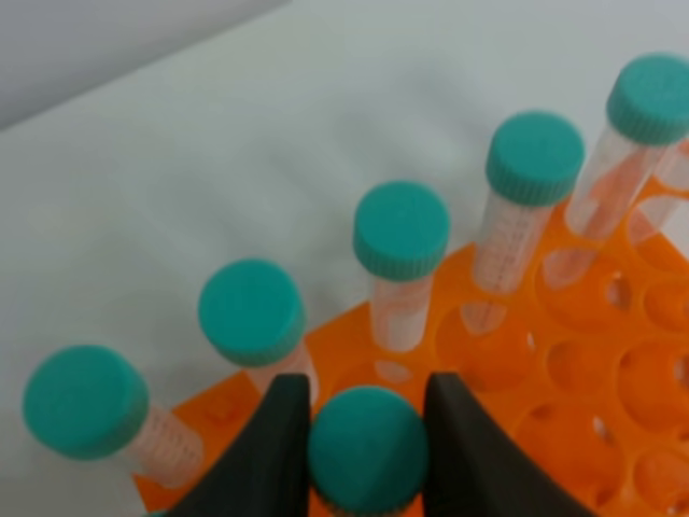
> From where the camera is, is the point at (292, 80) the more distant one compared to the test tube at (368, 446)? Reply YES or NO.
YES
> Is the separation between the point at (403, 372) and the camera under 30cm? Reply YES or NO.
YES
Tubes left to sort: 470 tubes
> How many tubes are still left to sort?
470 tubes
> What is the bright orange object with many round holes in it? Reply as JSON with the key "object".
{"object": "tube rack"}
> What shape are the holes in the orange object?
Round
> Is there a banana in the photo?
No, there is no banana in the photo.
